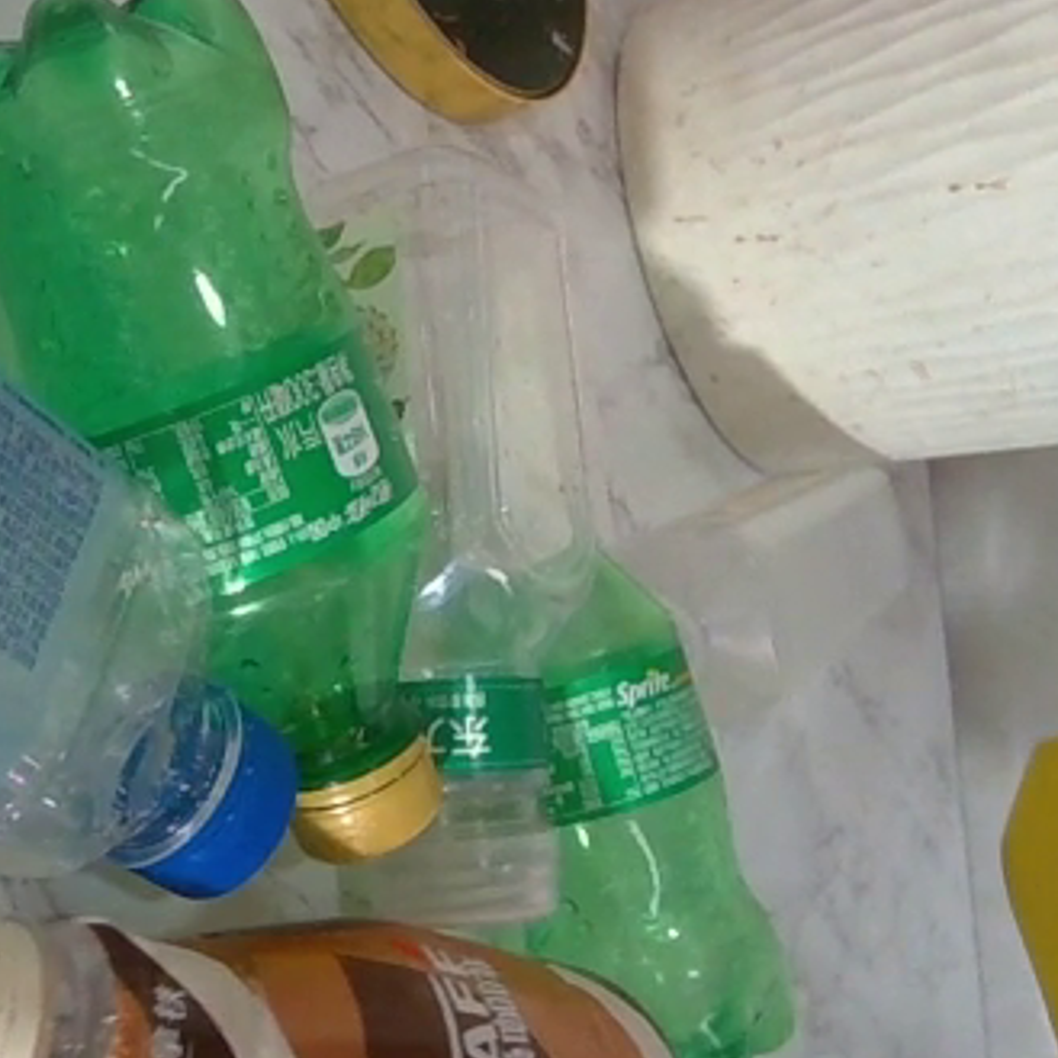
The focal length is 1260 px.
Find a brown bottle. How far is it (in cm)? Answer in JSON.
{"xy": [40, 1049], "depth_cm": 17.2}
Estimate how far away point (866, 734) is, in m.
0.582
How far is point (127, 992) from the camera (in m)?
0.185
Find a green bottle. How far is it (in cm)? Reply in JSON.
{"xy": [104, 152], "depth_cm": 20.0}
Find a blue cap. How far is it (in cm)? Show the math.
Pixel: (213, 828)
Endpoints: (170, 887), (256, 715)
Apparent size = sqrt((256 - 170)^2 + (887 - 715)^2) = 192 px
Actual size: about 3.0 cm
Distance from the camera = focal length * actual size / apparent size = 1260 * 3.0 / 192 = 19.7 cm
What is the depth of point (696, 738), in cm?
29.9
